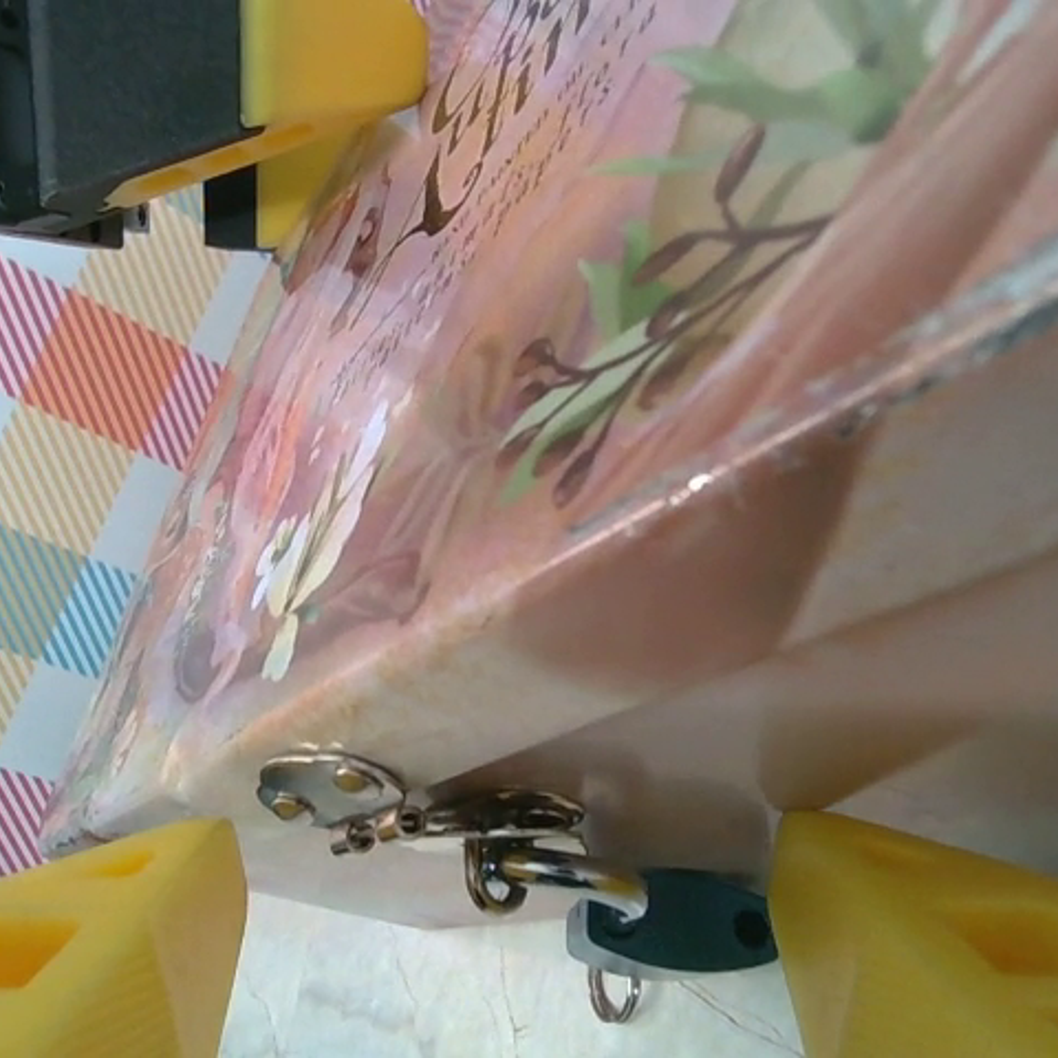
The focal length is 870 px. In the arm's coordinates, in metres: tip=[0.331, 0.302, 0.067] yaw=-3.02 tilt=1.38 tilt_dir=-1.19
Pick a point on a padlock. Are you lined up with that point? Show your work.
Padlock: pixel (677, 922)
Going straight down, the gripper lands at: (503, 858)
Gap right in the picture ≈ -0.006 m, after correcting for the viewing angle (in raw pixels, the point is right of the landing spot)
Gap up in the picture ≈ 0.002 m
Picture right, in the arm's axes = (cos(yaw), sin(yaw)) = (cos(-3.02), sin(-3.02)) = (-0.993, -0.121)
Picture up, in the arm's axes = (-sin(yaw), cos(yaw)) = (0.121, -0.993)
Move = gap right · picture right + gap up · picture up = -0.006 · (-0.993, -0.121) + 0.002 · (0.121, -0.993) = (0.006, -0.001) m
Target = tip + move = (0.331, 0.302) + (0.006, -0.001) = (0.337, 0.301) m
Distance to move = √(0.006² + (-0.001)²) = 0.006 m
Lined up (within 0.02 m)? 0.006 < 0.02, so yes
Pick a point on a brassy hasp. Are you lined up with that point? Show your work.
Brassy hasp: pixel (424, 812)
Going straight down, the gripper lands at: (503, 858)
Gap right in the picture ≈ -0.004 m
Gap up in the picture ≈ 0.005 m
Picture right, in the arm's axes = (cos(yaw), sin(yaw)) = (cos(-3.02), sin(-3.02)) = (-0.993, -0.121)
Picture up, in the arm's axes = (-sin(yaw), cos(yaw)) = (0.121, -0.993)
Move = gap right · picture right + gap up · picture up = -0.004 · (-0.993, -0.121) + 0.005 · (0.121, -0.993) = (0.005, -0.004) m
Target = tip + move = (0.331, 0.302) + (0.005, -0.004) = (0.336, 0.298) m
Distance to move = √(0.005² + (-0.004)²) = 0.006 m
Lined up (within 0.02 m)? 0.006 < 0.02, so yes
